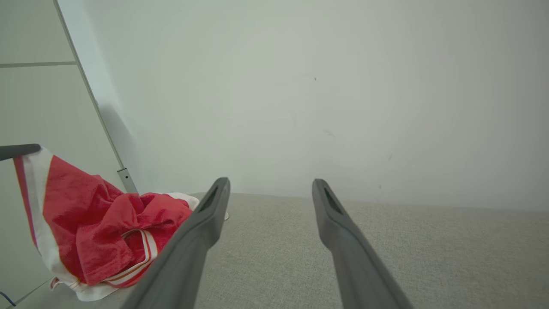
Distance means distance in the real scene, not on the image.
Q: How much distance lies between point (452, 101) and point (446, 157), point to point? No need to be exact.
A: It comes to 5 inches.
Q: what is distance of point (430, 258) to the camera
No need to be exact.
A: 9 inches from the camera.
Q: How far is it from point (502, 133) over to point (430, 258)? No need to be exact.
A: Approximately 16 inches.
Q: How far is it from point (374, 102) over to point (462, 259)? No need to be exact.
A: About 16 inches apart.
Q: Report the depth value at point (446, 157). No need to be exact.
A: Its depth is about 20 inches.
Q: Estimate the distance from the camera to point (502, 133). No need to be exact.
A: Roughly 17 inches.
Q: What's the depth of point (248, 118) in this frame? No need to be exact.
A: Roughly 29 inches.
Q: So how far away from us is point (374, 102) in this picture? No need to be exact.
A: It's 21 inches away.
